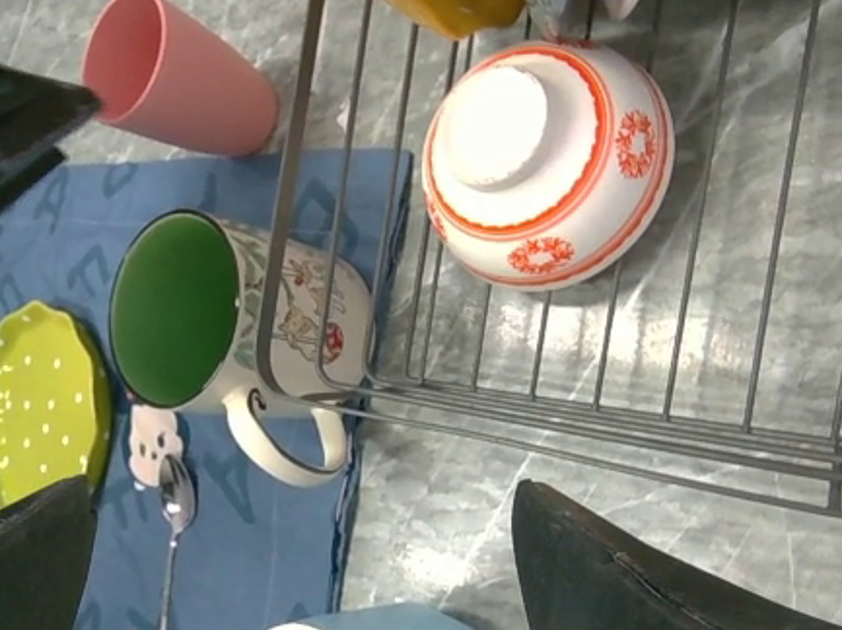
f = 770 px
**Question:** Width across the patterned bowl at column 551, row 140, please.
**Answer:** It measures about 10.2 cm.

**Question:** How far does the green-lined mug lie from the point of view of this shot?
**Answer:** About 43.5 cm from the camera.

